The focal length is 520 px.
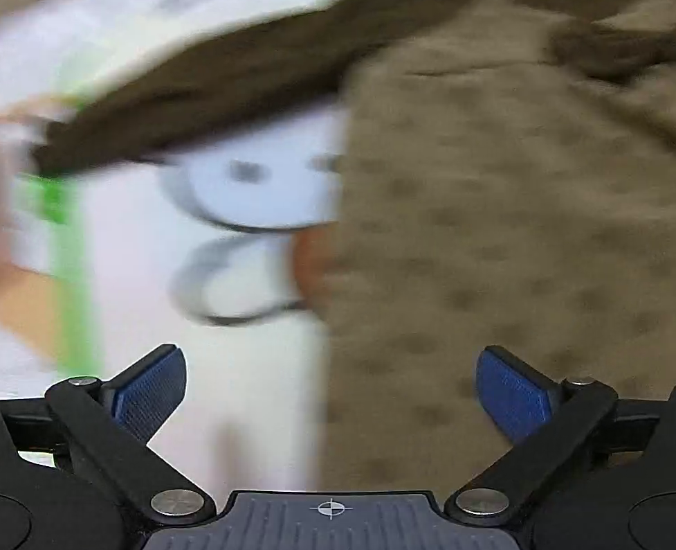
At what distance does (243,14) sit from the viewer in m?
0.415

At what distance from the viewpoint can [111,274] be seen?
22.5cm

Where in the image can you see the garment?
(569,220)

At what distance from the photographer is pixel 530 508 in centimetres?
6.4

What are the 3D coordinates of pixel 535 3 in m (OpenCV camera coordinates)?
(0.139, -0.185, 0.305)

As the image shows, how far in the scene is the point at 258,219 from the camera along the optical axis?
0.753 feet

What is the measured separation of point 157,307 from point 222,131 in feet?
0.436

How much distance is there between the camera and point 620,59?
0.219 metres

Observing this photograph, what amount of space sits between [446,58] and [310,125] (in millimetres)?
84

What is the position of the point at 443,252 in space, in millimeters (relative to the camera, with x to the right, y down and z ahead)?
(37, -8, 178)

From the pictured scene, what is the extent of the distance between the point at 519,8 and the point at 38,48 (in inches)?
28.19

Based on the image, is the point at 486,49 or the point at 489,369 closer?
the point at 489,369

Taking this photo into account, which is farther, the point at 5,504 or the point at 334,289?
the point at 334,289

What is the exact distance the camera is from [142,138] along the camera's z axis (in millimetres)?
292

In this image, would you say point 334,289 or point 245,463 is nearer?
point 245,463

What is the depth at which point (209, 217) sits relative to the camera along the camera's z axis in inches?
9.37

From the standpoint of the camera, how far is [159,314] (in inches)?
7.87

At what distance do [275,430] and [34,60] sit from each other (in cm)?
70.7
